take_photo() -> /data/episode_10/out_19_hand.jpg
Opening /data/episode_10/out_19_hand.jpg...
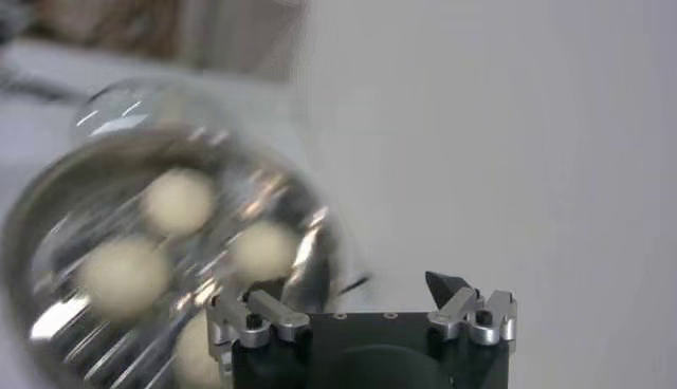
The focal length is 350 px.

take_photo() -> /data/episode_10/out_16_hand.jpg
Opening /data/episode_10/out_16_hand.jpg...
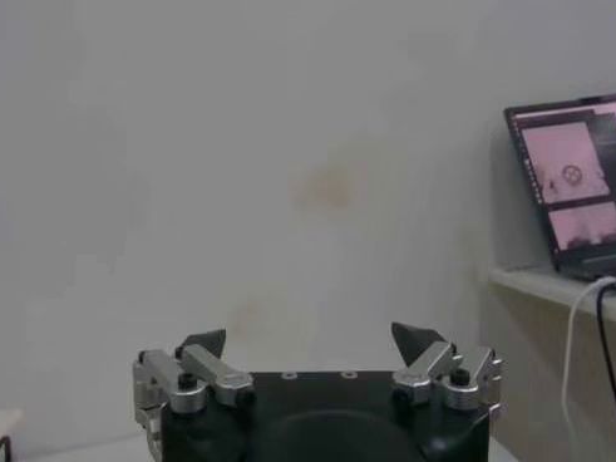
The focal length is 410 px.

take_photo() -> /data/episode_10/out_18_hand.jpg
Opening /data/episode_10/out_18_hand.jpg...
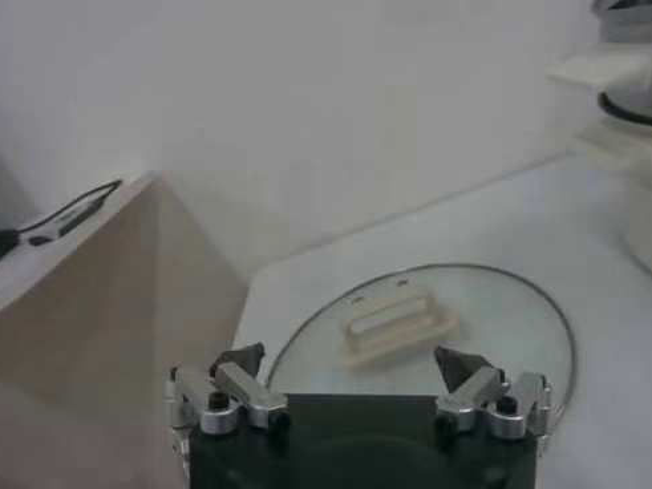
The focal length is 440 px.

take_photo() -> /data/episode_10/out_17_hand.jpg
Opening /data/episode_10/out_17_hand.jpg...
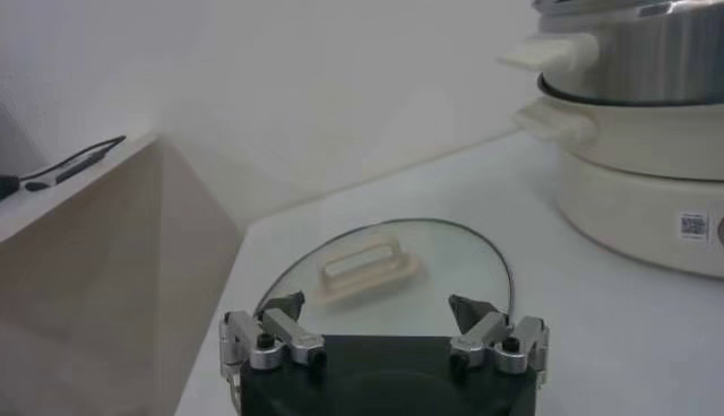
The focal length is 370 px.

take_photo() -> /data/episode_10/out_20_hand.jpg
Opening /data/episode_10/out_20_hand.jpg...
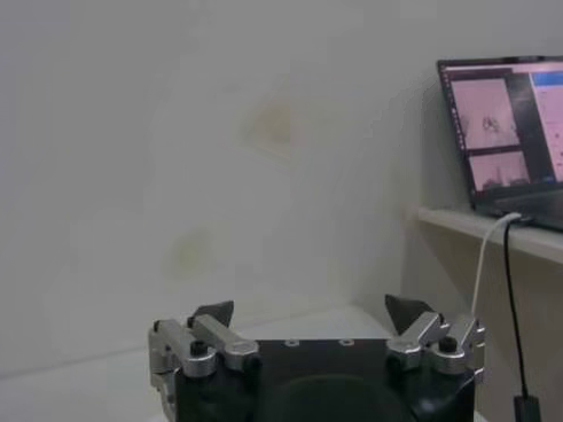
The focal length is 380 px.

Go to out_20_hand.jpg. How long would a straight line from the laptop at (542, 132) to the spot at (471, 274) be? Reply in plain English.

Straight-line distance, the laptop at (542, 132) to the spot at (471, 274): 293 millimeters.

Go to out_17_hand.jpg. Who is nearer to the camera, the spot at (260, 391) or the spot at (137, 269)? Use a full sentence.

Out of the spot at (260, 391) and the spot at (137, 269), closest to the camera is the spot at (260, 391).

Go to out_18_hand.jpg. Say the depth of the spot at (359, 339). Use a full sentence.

The depth of the spot at (359, 339) is 389 millimeters.

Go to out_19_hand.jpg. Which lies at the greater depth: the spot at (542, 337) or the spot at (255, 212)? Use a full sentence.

Of the spot at (542, 337) and the spot at (255, 212), the camera is farther from the spot at (255, 212).

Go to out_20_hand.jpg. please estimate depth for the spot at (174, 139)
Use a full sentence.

From the lens, the spot at (174, 139) is about 563 millimeters away.

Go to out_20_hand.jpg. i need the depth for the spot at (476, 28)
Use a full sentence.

From where the picture was taken, the spot at (476, 28) is about 677 millimeters away.

